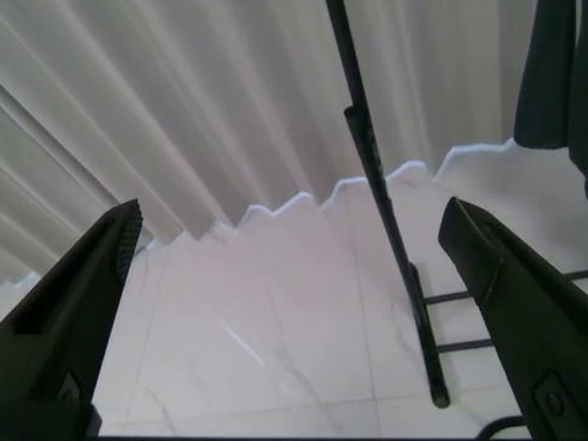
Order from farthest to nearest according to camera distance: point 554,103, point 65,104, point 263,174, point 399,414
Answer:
1. point 263,174
2. point 65,104
3. point 399,414
4. point 554,103

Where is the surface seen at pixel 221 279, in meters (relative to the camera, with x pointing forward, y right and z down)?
(1.453, -0.271, 0.221)

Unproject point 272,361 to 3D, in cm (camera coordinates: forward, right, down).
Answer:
(118.8, -6.6, 42.6)

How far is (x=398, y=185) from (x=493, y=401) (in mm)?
750

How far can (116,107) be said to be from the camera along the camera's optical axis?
3.968 ft

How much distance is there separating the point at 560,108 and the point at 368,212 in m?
0.737

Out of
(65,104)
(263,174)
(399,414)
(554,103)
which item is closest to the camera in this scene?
(554,103)

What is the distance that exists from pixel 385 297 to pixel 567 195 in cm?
60.6

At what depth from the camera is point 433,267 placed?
3.984 ft

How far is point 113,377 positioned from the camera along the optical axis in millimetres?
1328

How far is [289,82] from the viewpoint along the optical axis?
123.6cm

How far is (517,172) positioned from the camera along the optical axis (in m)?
1.318

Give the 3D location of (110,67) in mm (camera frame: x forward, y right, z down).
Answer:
(1107, -531, -444)

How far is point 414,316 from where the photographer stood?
1045 mm

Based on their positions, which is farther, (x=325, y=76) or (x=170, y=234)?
(x=170, y=234)

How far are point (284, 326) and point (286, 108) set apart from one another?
698mm

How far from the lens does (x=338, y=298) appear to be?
125.7 centimetres

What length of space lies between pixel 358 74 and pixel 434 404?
82.2cm

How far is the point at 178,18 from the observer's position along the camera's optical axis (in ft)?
3.457

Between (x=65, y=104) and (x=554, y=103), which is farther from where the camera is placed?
(x=65, y=104)

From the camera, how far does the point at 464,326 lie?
1.076m

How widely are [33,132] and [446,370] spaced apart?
1.440 m

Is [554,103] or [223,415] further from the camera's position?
[223,415]
